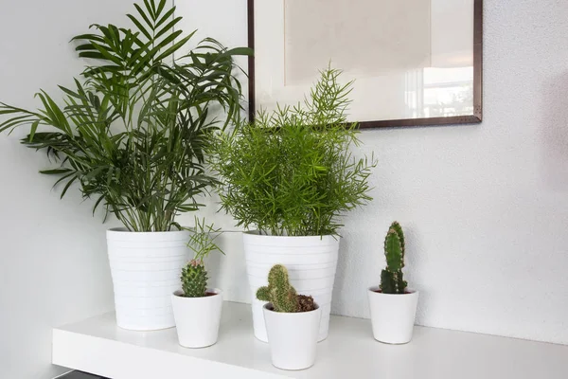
Q1. For the log: distance between the small cactus in pot located at [198, 295] and the white pot rim located at [294, 237]? Report lengths in centimetres. Tell me briefly.
A1. Roughly 16 centimetres.

Q2. I need the width of the small white cactus pot located at [292, 337]. Report lengths in centimetres. Tell me briefly.
A2. Looks like 7 centimetres.

Q3. What would a ruler say the white pot rim located at [294, 237] is, lengthwise? Report lengths in centimetres. Answer in a sentence.
A3. It comes to about 15 centimetres.

Q4. What is the maximum extent of the small cactus in pot located at [198, 295]? Report lengths in centimetres. Tell me briefly.
A4. around 18 centimetres

Q5. Please work out how wide the small cactus in pot located at [198, 295] is. Report lengths in centimetres. Answer in a sentence.
A5. My estimate is 7 centimetres.

Q6. I need the width of the ribbed white pot located at [300, 271]. Report lengths in centimetres. Tell me briefly.
A6. Around 13 centimetres, I'd say.

